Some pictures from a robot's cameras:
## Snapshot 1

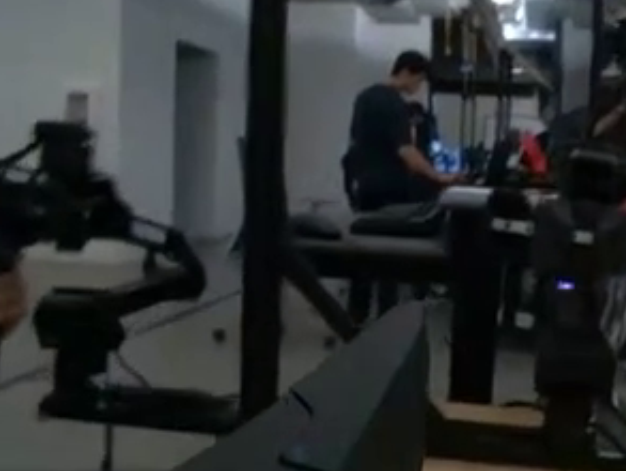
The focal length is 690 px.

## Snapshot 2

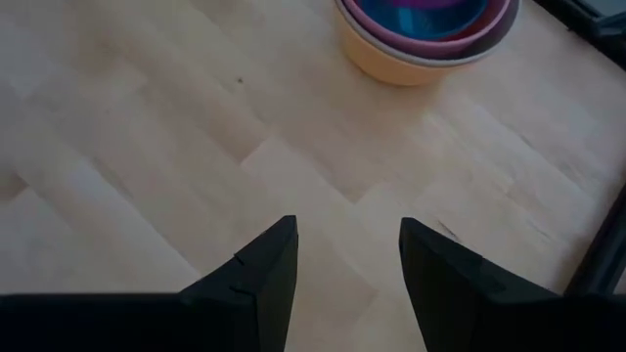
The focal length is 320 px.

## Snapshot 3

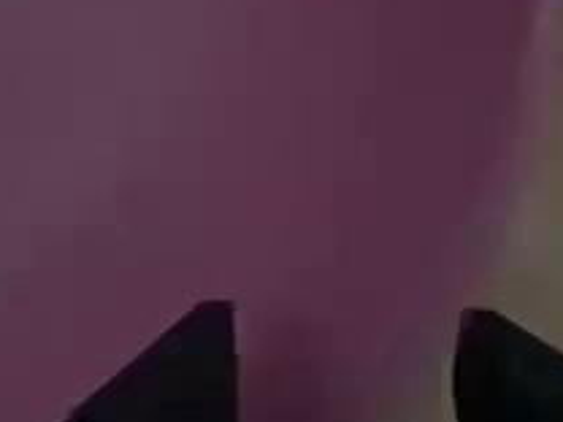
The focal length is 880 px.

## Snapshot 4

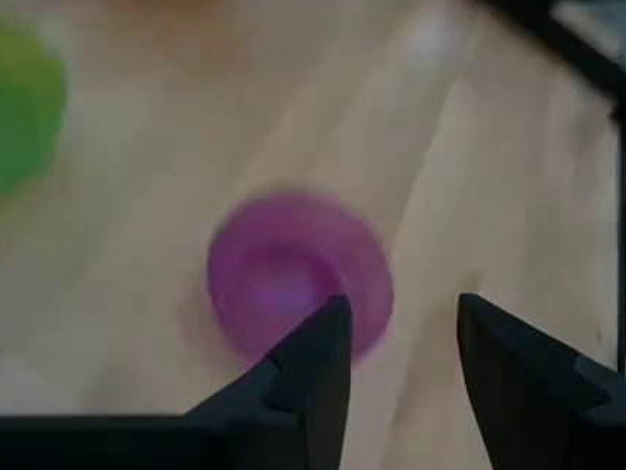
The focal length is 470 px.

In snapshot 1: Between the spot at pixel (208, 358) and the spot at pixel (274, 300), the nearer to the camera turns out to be the spot at pixel (274, 300).
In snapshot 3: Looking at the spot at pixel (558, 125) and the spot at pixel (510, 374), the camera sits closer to the spot at pixel (510, 374).
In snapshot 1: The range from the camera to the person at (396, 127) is 3.53 m.
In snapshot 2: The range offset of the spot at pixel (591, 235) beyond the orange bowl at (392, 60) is 0.04 m.
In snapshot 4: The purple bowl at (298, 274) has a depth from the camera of 0.33 m.
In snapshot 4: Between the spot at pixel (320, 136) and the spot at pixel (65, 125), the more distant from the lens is the spot at pixel (320, 136).
